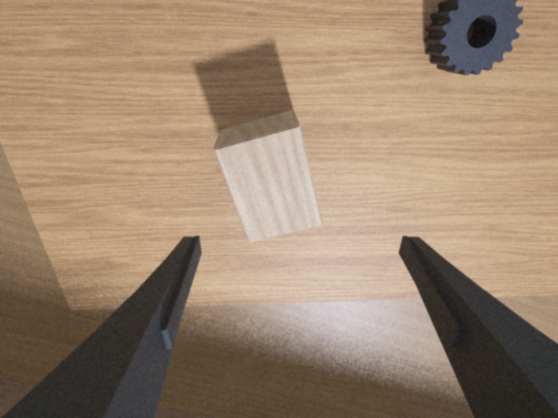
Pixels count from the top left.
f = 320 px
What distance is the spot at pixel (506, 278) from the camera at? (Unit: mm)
It's 260 millimeters away.
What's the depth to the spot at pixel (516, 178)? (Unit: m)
Depth: 0.217 meters.
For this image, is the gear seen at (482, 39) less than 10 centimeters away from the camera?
nope
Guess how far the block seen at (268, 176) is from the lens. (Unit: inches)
The depth is 6.6 inches.
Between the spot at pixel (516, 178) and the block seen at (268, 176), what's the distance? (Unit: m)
My estimate is 0.174 meters.
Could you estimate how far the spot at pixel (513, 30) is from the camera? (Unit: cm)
About 15.6 centimeters from the camera.
